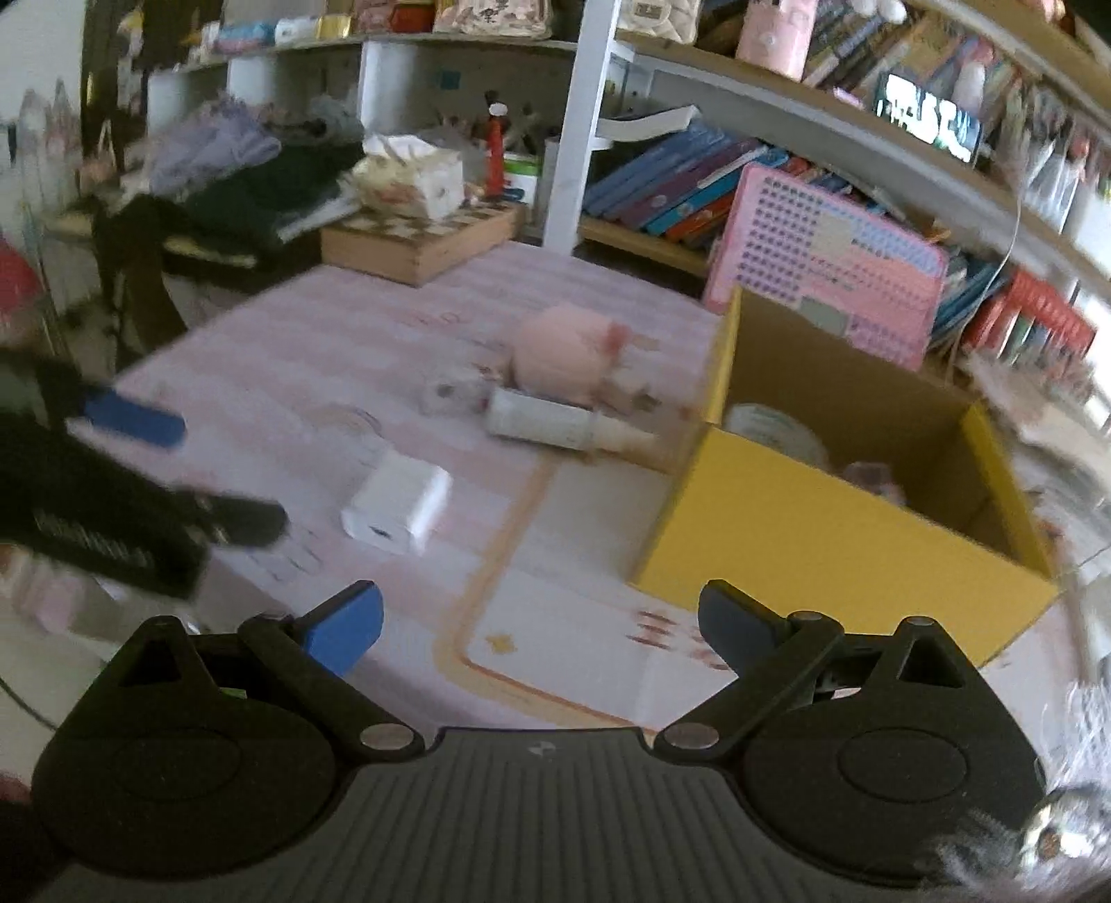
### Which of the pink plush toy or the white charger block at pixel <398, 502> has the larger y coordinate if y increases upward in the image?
the pink plush toy

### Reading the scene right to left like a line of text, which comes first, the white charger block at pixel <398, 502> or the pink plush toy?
the pink plush toy

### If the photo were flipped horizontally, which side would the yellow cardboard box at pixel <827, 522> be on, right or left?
left

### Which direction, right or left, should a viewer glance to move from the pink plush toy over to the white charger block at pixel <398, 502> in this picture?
left

